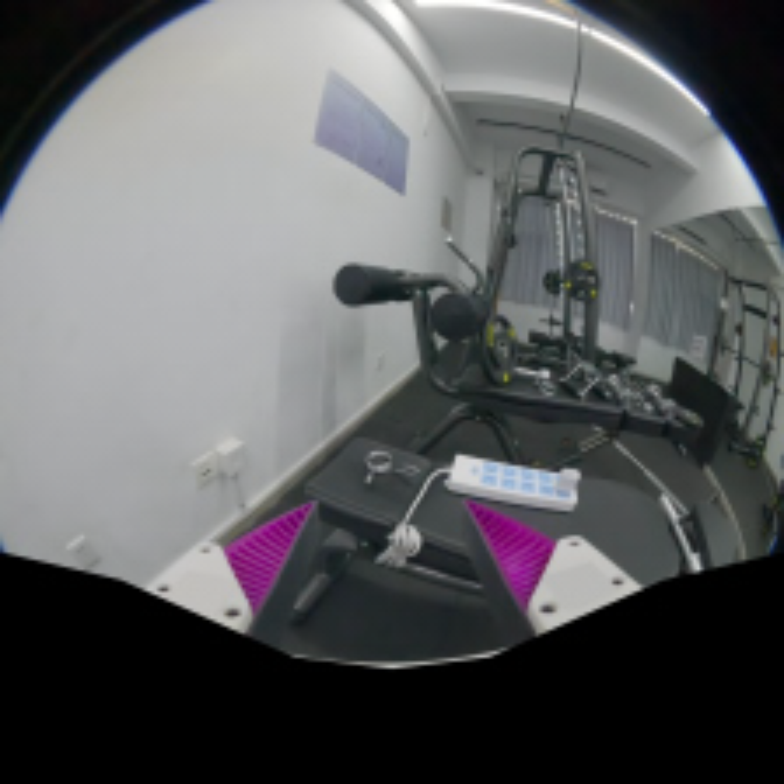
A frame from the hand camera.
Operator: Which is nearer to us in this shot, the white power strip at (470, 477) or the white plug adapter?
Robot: the white power strip
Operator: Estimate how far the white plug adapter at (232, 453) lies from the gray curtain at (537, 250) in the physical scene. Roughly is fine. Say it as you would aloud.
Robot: four hundred fifty-nine centimetres
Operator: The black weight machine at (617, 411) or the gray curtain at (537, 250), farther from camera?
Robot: the gray curtain
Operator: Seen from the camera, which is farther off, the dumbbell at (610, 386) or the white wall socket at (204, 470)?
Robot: the dumbbell
